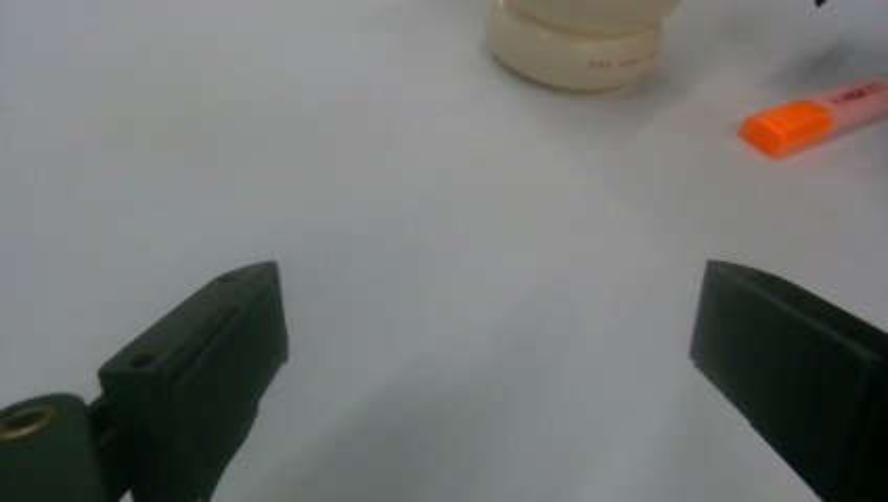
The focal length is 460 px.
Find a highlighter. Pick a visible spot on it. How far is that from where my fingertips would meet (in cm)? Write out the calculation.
Where the fingertips would meet: pixel (482, 281), depth ≈ 11.4 cm
Highlighter: pixel (794, 124), depth ≈ 22.7 cm
Forward = object depth - fingertip depth = 22.7 - 11.4 = 11.3 cm
Right of the fingertips ≈ 16.7 cm
Down from the fingertips ≈ -7.1 cm
Distance = sqrt(forward^2 + right^2 + down^2) = sqrt(11.3^2 + 16.7^2 + (-7.1)^2) = 21.4 cm
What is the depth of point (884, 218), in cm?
20.6
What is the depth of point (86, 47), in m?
0.248
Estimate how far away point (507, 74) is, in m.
0.262
